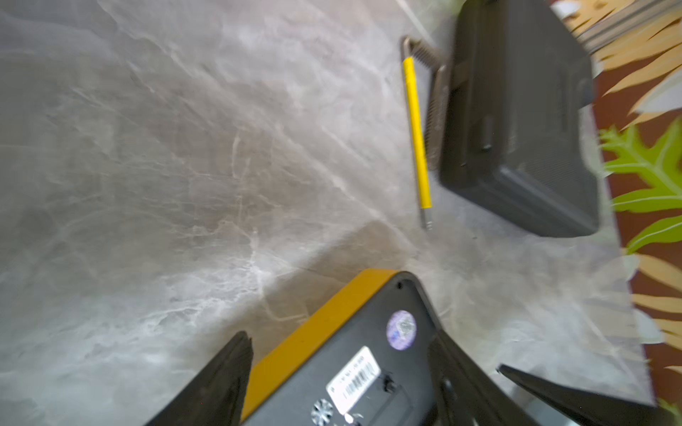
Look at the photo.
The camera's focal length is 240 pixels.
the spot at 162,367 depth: 13cm
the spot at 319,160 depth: 19cm
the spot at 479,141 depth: 21cm
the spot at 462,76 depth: 25cm
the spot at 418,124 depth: 23cm
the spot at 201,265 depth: 15cm
